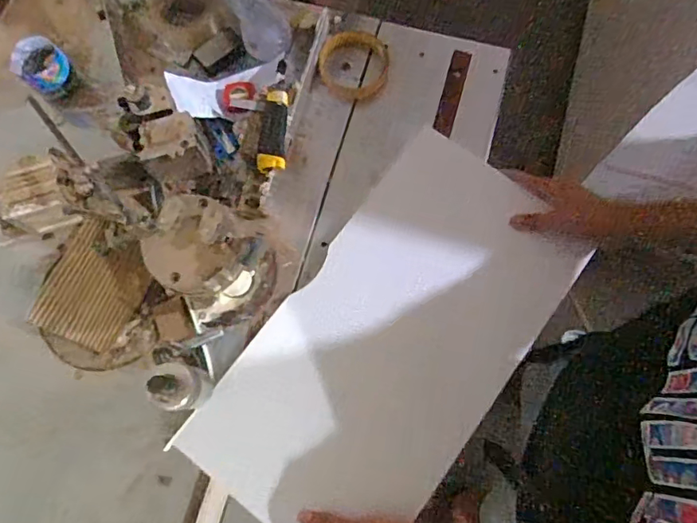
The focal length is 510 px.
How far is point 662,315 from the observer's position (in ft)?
2.10

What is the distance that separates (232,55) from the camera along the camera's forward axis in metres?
0.83

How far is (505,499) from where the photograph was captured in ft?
2.04

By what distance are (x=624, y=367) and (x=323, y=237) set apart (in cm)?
43.4

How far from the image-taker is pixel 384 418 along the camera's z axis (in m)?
0.68

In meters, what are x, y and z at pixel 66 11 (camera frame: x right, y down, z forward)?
(-0.486, -0.430, 0.881)

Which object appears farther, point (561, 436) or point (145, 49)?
point (145, 49)

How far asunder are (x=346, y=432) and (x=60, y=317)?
0.42 meters

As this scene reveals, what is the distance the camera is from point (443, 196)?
746 mm

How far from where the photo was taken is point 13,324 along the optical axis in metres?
0.79

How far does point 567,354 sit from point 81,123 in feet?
2.67

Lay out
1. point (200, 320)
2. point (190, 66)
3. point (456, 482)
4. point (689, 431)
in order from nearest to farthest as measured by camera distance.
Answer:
point (689, 431), point (456, 482), point (200, 320), point (190, 66)

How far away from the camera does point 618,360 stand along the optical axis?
65.3 centimetres

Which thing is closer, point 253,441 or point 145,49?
point 253,441

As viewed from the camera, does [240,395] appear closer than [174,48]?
Yes

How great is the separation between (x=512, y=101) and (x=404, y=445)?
0.55 metres

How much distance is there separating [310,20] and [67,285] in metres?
0.56

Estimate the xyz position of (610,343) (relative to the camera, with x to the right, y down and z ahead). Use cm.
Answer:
(33.7, 10.5, 65.8)

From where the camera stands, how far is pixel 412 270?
702mm

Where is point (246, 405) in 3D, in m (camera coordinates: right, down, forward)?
(-0.129, 0.182, 0.647)

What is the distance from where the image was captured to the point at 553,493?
2.028 ft

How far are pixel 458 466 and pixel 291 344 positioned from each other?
0.860ft

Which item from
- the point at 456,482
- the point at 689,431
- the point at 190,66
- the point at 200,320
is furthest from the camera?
the point at 190,66
